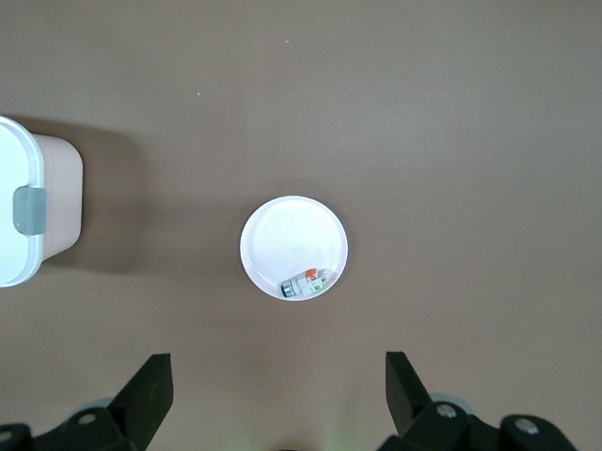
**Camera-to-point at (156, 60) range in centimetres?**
It's about 59.4 cm away.

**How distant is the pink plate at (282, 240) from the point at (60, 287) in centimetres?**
Estimated: 42.7 cm.

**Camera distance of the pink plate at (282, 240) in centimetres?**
Around 63.6 cm.

